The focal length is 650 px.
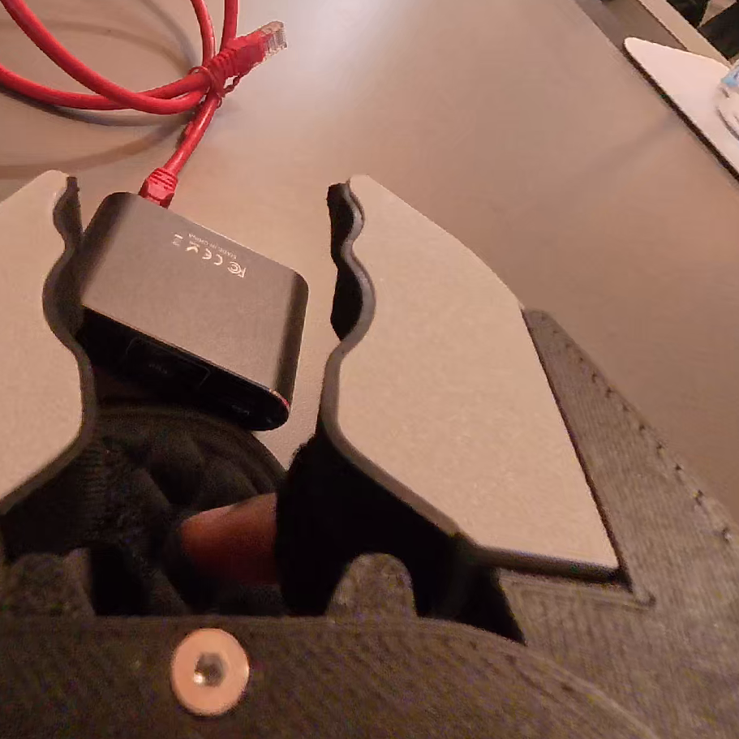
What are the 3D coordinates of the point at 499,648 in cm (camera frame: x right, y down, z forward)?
(0.9, 2.1, 6.2)

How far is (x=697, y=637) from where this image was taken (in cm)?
7.1

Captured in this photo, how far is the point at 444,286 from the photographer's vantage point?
3.97 inches

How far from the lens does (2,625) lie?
2.09 inches

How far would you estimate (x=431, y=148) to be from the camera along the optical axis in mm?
341

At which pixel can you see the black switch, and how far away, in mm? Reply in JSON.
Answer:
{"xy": [193, 302], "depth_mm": 183}

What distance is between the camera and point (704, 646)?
0.232 feet

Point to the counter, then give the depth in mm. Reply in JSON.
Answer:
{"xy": [484, 117], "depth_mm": 388}

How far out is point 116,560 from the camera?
14.9 cm

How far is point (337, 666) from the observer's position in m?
0.058

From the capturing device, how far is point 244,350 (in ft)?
0.608
